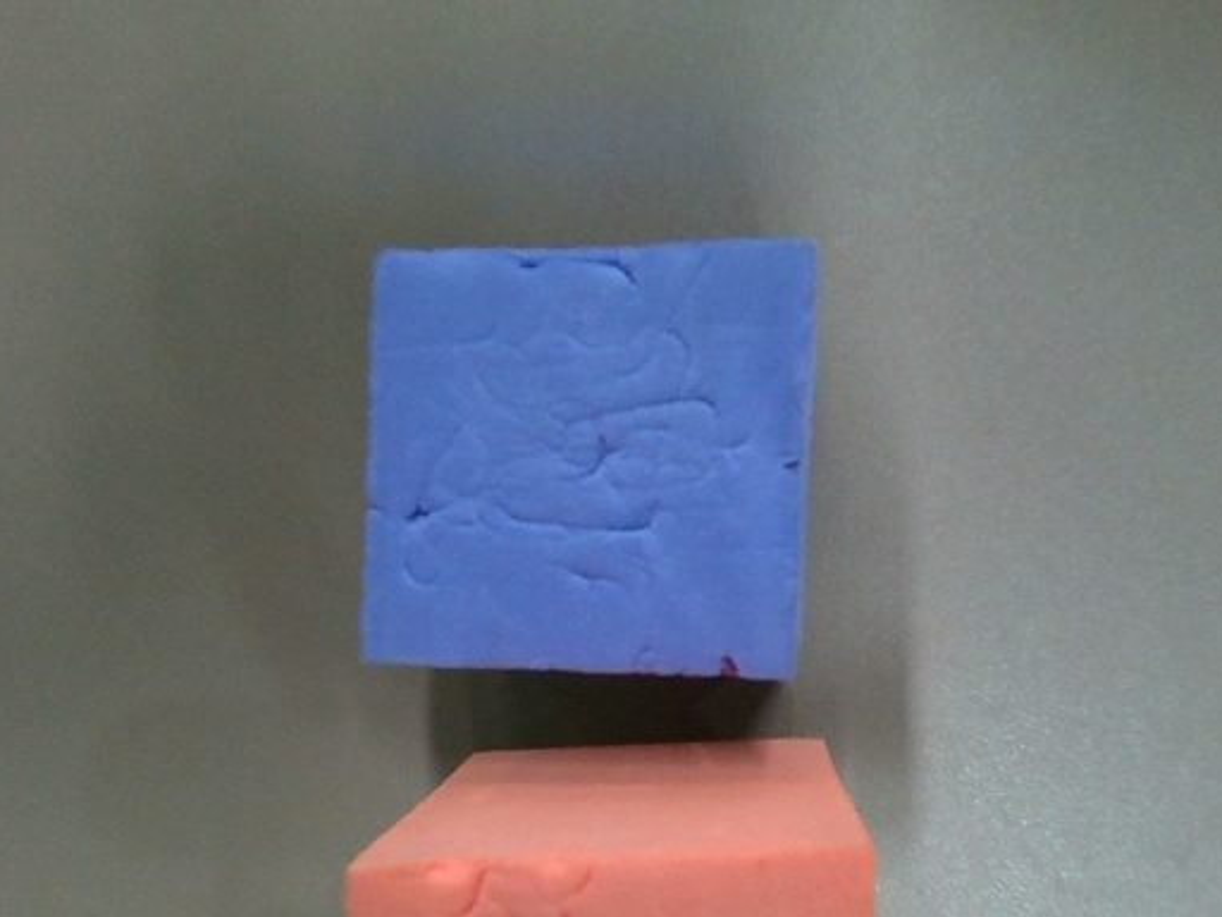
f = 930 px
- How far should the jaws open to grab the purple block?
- The purple block measures 5.9 cm across.
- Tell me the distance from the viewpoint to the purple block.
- The purple block appears at a camera distance of 12.3 cm.
